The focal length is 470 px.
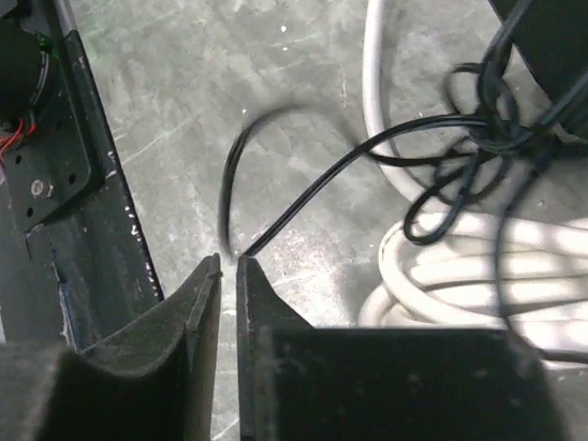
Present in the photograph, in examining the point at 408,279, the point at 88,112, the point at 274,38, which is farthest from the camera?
the point at 88,112

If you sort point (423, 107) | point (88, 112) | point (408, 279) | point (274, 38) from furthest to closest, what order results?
1. point (88, 112)
2. point (274, 38)
3. point (423, 107)
4. point (408, 279)

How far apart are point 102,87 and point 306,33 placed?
137 mm

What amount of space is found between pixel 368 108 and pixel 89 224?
0.170 m

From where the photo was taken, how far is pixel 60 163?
0.875ft

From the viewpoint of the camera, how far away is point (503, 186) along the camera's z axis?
0.177m

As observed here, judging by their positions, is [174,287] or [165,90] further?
[165,90]

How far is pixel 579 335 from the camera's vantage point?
133 millimetres

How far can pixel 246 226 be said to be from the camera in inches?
8.66

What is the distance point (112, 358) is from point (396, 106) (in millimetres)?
163

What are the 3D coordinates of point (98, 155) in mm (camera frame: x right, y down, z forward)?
(-117, -39, 266)

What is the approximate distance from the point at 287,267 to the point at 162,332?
126 millimetres

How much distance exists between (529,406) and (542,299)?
12.0 centimetres

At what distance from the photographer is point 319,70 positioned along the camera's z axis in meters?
0.216

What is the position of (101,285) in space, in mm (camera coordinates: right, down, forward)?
(-107, 36, 249)

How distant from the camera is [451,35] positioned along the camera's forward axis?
0.635 feet

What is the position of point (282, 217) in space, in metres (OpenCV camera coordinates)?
(-0.006, -0.002, 0.212)

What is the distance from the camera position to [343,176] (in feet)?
0.667

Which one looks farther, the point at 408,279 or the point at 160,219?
the point at 160,219

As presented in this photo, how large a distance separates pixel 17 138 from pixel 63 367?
0.300m

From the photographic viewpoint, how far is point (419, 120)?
18.8cm

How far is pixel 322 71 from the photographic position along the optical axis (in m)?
0.215

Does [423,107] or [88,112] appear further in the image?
[88,112]
